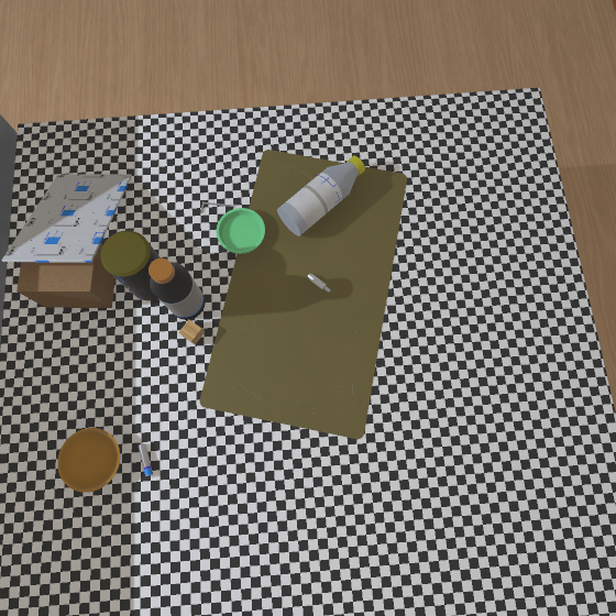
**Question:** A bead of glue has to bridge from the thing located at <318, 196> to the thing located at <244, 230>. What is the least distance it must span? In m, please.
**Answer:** 0.026

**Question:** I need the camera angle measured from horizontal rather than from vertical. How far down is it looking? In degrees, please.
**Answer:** 74

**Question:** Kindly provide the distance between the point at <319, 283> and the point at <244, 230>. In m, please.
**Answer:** 0.149

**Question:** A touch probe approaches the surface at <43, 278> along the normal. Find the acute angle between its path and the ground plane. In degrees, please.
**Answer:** 90

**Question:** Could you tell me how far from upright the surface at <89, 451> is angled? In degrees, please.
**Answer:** 89

